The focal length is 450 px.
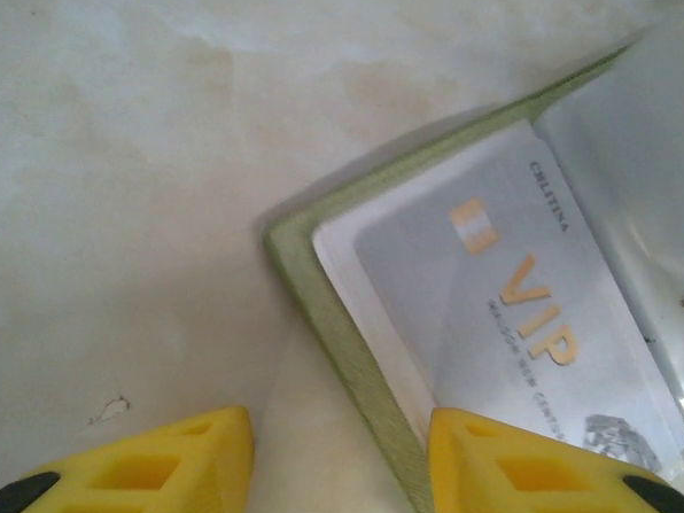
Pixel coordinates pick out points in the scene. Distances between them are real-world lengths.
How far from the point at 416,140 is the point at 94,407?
91mm

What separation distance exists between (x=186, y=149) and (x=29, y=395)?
2.16 inches

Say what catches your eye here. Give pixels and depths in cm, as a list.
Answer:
- card holder [320, 294]: 9.8 cm
- VIP card [525, 329]: 10.7 cm

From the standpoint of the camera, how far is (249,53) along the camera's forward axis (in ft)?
0.320

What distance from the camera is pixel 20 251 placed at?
81 millimetres

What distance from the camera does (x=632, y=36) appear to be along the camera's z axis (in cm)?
13.9

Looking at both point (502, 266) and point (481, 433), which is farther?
point (502, 266)

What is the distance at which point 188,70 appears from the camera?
0.305 ft

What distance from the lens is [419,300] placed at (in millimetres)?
102

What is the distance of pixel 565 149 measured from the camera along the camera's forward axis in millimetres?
116

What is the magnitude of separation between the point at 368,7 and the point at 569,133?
59 millimetres

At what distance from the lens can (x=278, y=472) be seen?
9.5 centimetres

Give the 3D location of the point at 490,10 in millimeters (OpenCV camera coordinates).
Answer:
(40, -65, 121)

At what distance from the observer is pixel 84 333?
8.4cm

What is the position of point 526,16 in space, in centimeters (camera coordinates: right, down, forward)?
(5.1, -6.6, 12.5)

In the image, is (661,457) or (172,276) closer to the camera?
(172,276)

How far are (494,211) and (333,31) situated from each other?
0.057 m
